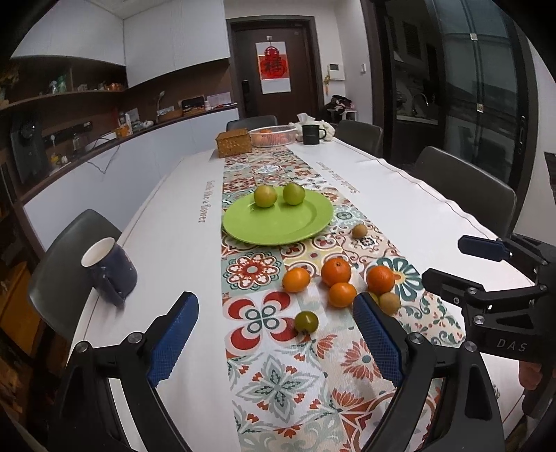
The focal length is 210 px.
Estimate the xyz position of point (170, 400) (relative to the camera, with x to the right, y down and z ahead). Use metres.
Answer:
(-0.117, 0.183, 0.164)

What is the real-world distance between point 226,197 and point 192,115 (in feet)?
5.391

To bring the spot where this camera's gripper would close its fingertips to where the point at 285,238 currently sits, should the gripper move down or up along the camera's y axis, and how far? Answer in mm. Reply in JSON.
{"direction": "up", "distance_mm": 31}

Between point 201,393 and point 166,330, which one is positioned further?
point 201,393

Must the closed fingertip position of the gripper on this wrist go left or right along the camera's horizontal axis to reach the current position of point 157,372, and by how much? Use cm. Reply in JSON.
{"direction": "left", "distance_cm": 4.5}

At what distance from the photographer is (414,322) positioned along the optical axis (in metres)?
0.211

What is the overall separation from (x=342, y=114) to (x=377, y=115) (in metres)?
0.388

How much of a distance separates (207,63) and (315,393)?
7.446 ft

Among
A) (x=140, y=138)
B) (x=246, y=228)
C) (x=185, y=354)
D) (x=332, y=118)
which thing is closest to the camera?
(x=185, y=354)

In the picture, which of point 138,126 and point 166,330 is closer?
point 166,330

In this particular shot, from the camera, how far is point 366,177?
583 millimetres

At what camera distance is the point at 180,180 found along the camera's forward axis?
755 millimetres

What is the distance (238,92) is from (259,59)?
52.6 cm

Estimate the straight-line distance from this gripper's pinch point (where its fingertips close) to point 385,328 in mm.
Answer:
72

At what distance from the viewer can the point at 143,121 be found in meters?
1.736

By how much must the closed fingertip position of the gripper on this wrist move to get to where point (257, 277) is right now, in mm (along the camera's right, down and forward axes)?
(-26, 26, 182)

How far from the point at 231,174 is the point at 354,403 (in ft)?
2.328

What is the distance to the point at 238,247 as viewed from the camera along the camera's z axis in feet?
1.240

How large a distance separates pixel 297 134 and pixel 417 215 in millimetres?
830

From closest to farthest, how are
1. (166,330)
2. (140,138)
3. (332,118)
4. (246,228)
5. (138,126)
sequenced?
(166,330), (246,228), (140,138), (138,126), (332,118)

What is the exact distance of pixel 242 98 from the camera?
1.959 metres

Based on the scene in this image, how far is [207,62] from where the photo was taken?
1401mm

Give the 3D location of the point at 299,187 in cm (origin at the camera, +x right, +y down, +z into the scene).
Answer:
(5.0, -10.4, 44.3)

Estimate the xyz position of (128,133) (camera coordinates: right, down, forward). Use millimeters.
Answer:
(-1235, -863, 1330)

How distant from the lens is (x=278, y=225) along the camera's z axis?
0.409 meters

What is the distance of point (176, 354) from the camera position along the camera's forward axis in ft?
0.258

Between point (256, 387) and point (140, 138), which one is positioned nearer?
point (256, 387)
